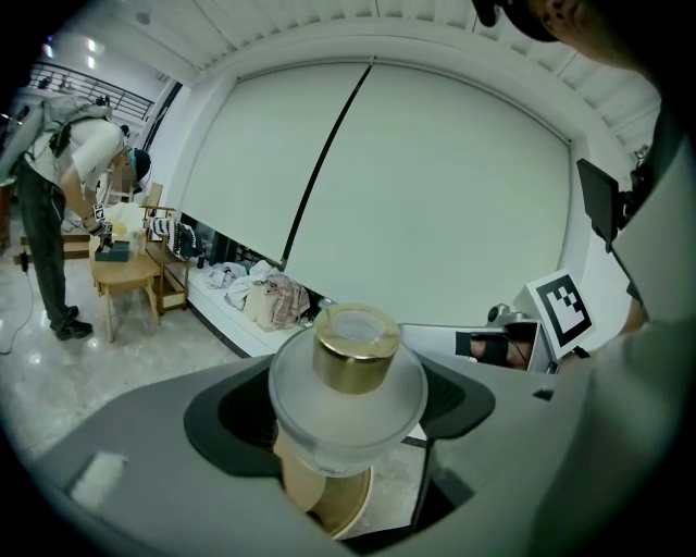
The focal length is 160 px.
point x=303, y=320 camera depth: 113.4 cm
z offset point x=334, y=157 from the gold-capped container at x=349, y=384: 88.2 cm
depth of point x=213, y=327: 111.6 cm
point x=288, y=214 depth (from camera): 105.4 cm
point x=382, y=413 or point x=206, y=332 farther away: point x=206, y=332
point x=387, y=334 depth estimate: 8.3 cm
